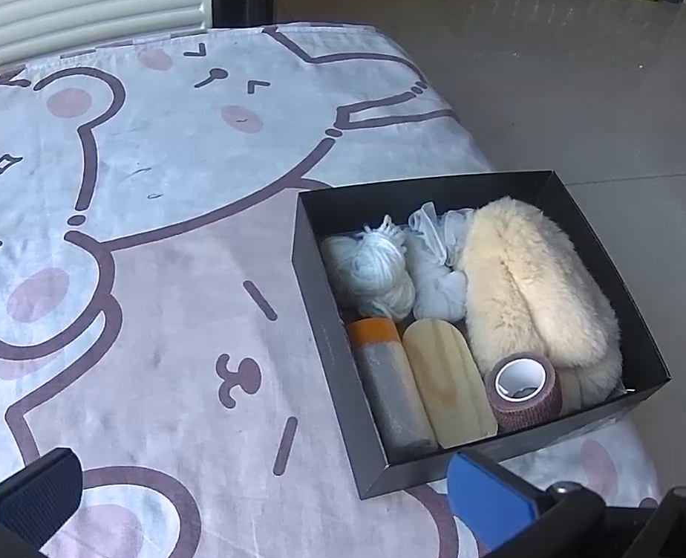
Seen from the camera, which is farther off, the spot at pixel [677, 113] or the spot at pixel [433, 499]?
the spot at pixel [677, 113]
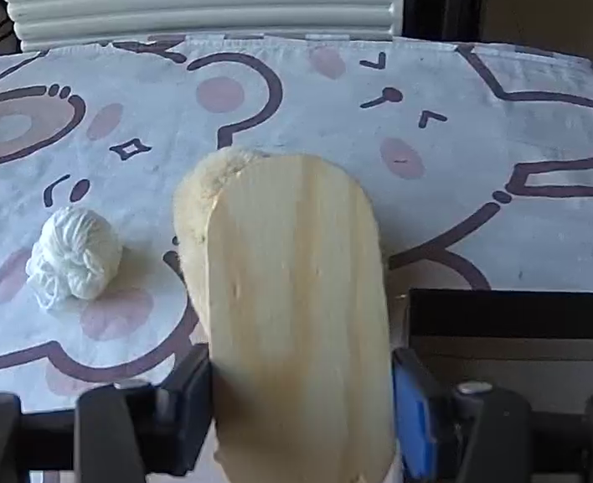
Seen from the camera, which is farther off, the spot at pixel [165, 424] or the spot at pixel [7, 140]?
the spot at pixel [7, 140]
